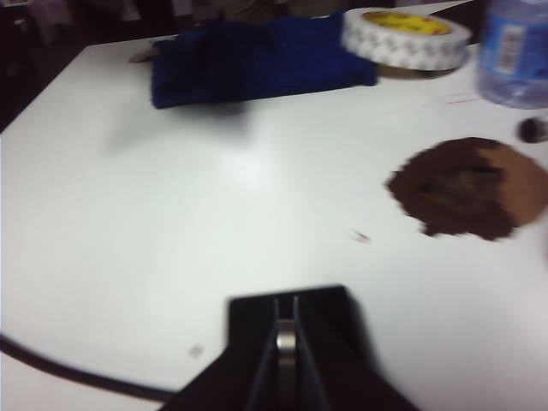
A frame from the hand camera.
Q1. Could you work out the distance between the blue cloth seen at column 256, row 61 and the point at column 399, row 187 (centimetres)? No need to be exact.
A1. It's about 23 cm.

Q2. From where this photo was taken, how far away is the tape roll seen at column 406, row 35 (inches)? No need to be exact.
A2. The depth is 13 in.

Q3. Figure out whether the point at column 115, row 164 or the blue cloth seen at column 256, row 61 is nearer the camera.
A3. That would be the point at column 115, row 164.

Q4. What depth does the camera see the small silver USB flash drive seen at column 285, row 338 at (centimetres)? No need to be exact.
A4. Depth: 9 cm.

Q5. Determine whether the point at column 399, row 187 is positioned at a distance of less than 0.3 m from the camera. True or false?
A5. True.

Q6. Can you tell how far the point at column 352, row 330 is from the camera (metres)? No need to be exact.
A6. The point at column 352, row 330 sits about 0.14 m away.

